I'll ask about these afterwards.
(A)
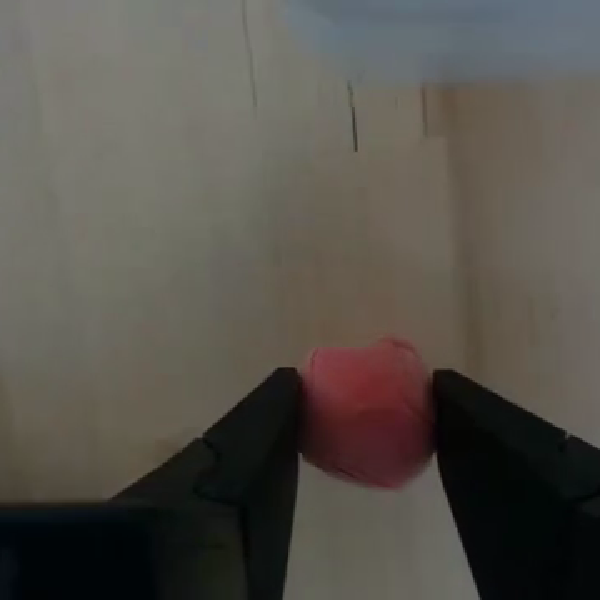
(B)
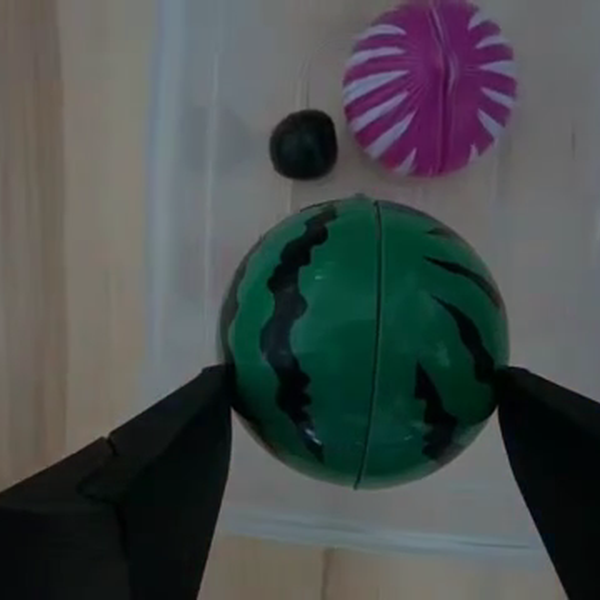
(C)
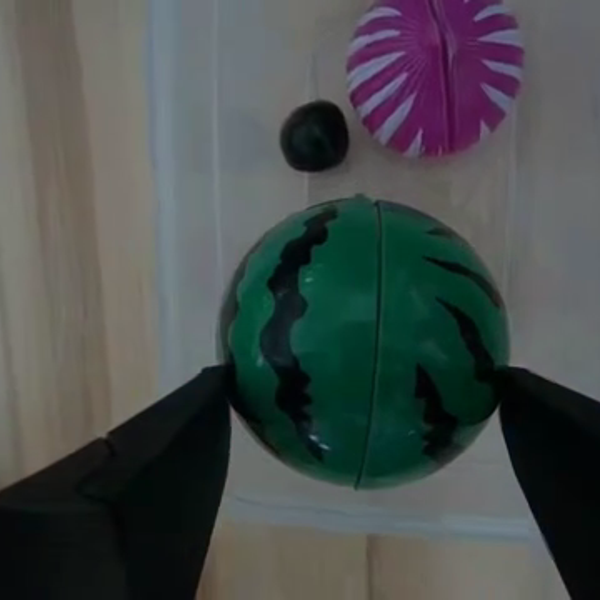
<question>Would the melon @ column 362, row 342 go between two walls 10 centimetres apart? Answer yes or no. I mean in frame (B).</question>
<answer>Yes</answer>
